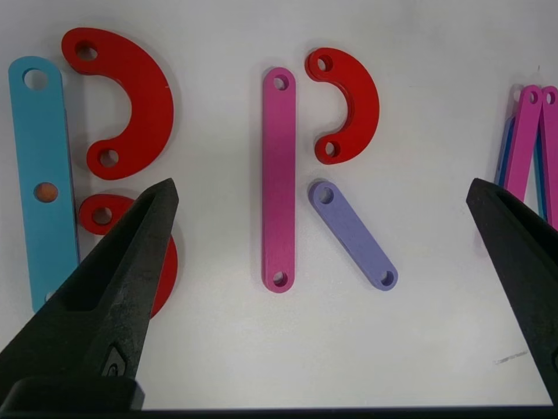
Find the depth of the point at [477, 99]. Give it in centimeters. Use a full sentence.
The estimated depth of the point at [477, 99] from the camera is 26.8 cm.
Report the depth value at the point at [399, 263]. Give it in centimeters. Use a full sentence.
In camera coordinates, the point at [399, 263] has a depth of 25.5 cm.
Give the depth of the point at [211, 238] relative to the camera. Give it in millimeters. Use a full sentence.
The point at [211, 238] has a depth from the camera of 213 mm.
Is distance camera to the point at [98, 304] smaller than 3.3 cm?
no
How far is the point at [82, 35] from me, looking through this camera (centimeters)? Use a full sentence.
Relative to the camera, the point at [82, 35] sits at a depth of 18.1 cm.
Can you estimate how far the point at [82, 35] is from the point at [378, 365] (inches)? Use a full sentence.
A string stretched from the point at [378, 365] to the point at [82, 35] would measure 10.2 in.
